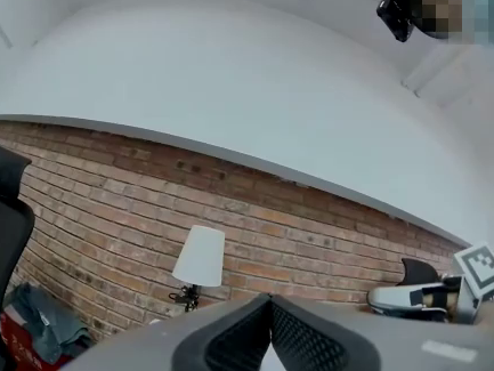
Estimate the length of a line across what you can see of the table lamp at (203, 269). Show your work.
Real span ≈ 14.8 cm
Edge pixels: (174, 266), (222, 272)
Span in the image = √((222 − 174)² + (272 − 266)²) = 48 px
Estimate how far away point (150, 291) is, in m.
0.571
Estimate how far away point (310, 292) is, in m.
0.705
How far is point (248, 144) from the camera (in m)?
0.638
